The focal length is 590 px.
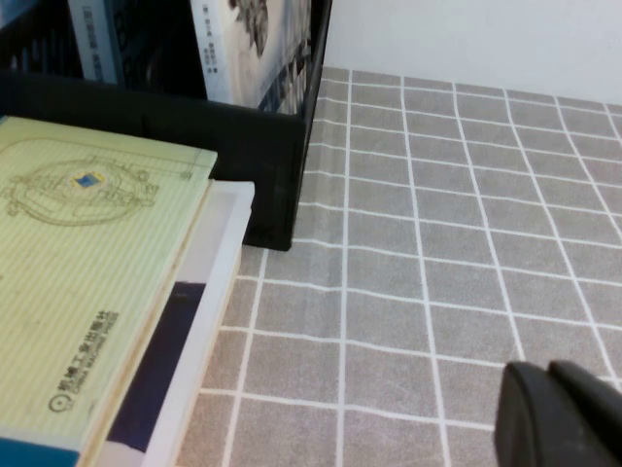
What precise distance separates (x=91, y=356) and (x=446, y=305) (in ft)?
0.691

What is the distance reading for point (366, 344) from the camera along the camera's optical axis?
0.317 metres

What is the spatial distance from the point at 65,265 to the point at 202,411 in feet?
0.299

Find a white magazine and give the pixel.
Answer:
(209, 311)

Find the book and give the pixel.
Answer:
[87,282]

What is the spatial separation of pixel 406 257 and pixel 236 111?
145 mm

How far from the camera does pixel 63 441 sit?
183mm

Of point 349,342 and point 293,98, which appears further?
point 293,98

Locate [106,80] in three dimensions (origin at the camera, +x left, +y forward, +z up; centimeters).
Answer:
(11.6, 34.0, 9.5)

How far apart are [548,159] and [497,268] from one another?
0.163m

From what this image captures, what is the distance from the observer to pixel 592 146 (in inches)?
20.44

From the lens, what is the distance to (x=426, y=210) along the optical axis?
1.369 feet

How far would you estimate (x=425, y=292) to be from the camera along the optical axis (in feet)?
1.161

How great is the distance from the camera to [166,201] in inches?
11.02

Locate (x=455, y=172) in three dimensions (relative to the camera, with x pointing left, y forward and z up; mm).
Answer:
(-114, 460, 57)

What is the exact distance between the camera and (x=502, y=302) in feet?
1.169

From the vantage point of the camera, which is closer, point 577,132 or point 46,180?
point 46,180

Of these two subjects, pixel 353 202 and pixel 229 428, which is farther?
pixel 353 202

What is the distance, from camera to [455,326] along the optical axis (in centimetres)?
33.6
